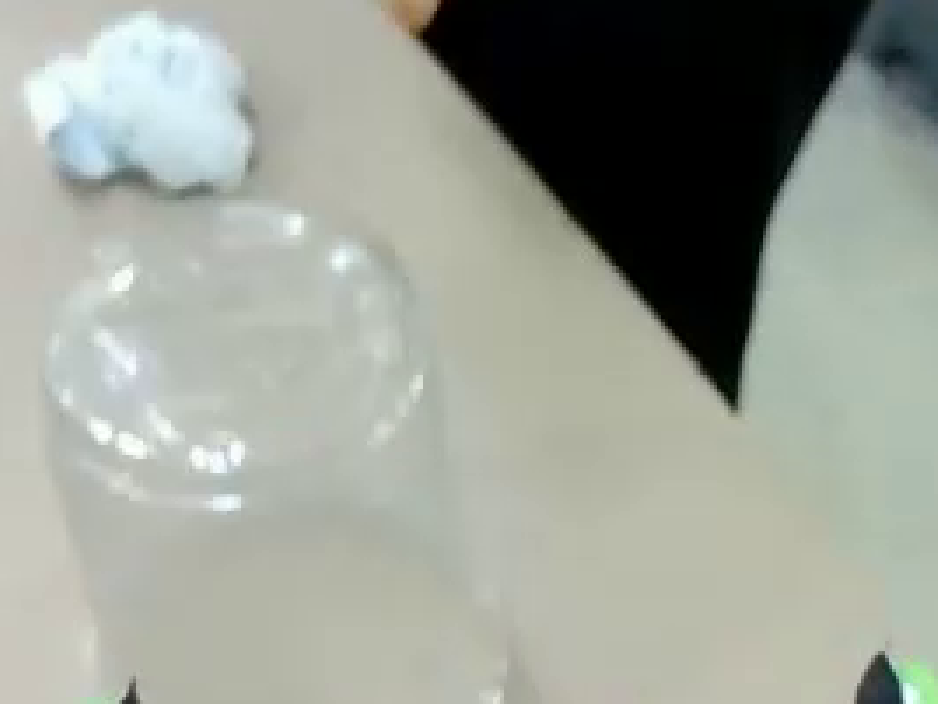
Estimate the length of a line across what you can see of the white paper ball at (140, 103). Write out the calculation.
True size ~ 6.3 cm
Edge pixels: (26, 103), (246, 103)
Size in pixels = 246 - 26 = 220 px
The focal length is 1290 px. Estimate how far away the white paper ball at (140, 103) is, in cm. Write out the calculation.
Depth = focal length * true size / size in pixels = 1290 * 6.3 / 220 = 36.9 cm
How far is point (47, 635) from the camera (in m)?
0.267
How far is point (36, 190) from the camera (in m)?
0.360
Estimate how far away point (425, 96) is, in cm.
38.4
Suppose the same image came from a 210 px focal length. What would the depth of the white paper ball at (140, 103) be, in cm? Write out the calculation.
Depth = focal length * true size / size in pixels = 210 * 6.3 / 220 = 6.0 cm
